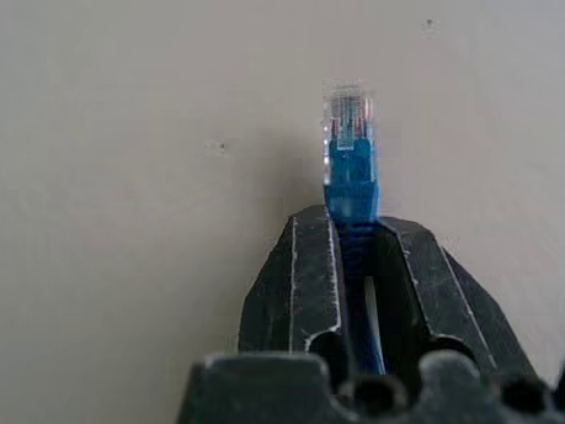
From where the picture was taken, the point at (300, 165) is about 11.2 centimeters away.
Comparing the point at (479, 148) and the point at (339, 282), the more distant object is the point at (479, 148).
The image puts the point at (54, 179) at a depth of 11.9 centimeters.
From where the picture was taken, the point at (328, 242) is about 9.2 centimeters away.
